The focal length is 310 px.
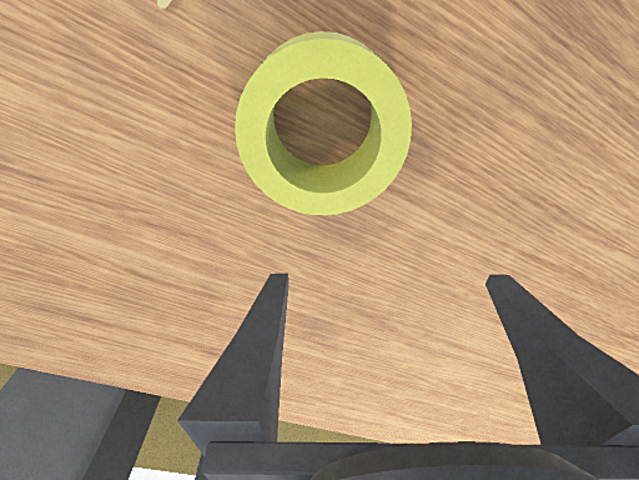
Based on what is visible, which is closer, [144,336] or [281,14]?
[281,14]

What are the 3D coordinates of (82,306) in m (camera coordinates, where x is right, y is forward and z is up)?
(-0.287, 0.375, -0.081)

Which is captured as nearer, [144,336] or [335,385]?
[144,336]

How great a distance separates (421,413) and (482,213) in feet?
1.41

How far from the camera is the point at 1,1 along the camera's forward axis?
195 millimetres

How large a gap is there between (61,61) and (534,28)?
324mm

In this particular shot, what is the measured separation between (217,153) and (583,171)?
0.32 metres

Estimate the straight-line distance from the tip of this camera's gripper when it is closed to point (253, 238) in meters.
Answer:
0.22

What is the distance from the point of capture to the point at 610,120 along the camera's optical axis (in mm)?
243

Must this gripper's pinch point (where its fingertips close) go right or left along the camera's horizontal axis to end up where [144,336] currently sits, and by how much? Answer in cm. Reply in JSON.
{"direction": "left", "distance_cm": 26.0}

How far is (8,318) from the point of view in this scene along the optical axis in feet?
1.27

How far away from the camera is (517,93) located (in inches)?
9.06

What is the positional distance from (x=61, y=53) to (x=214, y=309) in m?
0.28

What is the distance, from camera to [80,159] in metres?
0.26

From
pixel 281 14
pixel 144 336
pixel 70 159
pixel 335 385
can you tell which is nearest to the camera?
pixel 281 14

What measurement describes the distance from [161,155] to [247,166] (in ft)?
0.31

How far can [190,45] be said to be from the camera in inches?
8.29

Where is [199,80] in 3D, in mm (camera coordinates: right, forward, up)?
(-87, 224, 115)

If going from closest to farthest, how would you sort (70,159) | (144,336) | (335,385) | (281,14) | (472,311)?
(281,14), (70,159), (472,311), (144,336), (335,385)

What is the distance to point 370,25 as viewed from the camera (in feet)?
0.67

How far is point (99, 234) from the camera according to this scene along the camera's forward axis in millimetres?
308

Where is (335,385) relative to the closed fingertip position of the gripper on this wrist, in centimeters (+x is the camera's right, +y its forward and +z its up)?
(0.0, 38.1, -21.9)

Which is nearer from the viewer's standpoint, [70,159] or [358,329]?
[70,159]

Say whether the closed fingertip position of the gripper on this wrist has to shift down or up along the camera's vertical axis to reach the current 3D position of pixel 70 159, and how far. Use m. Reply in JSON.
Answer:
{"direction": "up", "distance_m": 0.082}

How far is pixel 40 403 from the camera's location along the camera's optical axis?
6.722 ft

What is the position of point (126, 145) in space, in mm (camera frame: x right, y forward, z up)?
(-158, 253, 77)

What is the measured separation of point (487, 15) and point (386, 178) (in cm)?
12.1
